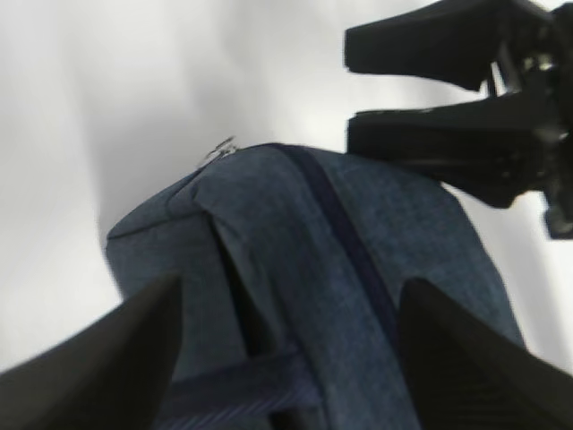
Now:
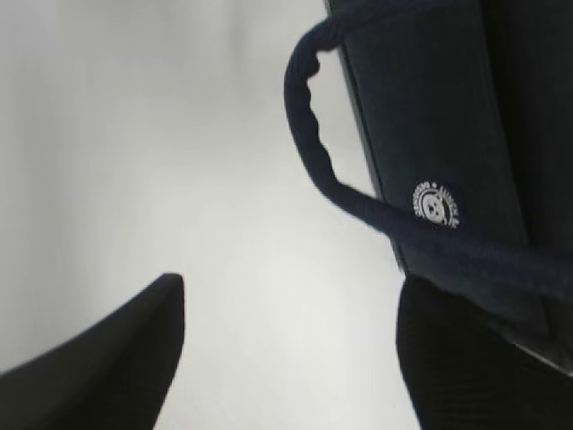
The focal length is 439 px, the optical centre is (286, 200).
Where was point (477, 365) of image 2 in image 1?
on the gripper
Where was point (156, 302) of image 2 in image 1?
on the gripper
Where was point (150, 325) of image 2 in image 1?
on the gripper
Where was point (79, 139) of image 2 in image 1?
out of view
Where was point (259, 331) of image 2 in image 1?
out of view
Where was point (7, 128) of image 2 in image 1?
out of view
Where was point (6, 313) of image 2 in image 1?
out of view
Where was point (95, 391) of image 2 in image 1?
on the gripper
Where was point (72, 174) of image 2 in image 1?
out of view
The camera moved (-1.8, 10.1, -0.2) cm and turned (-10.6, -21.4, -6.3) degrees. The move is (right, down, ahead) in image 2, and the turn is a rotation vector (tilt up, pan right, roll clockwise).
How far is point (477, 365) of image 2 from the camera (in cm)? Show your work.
Match in image 1: it moves with the camera, so can't triangulate
Depth ≈ 8.1 cm
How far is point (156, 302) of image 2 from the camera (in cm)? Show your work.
Match in image 1: it moves with the camera, so can't triangulate
Depth ≈ 10.1 cm
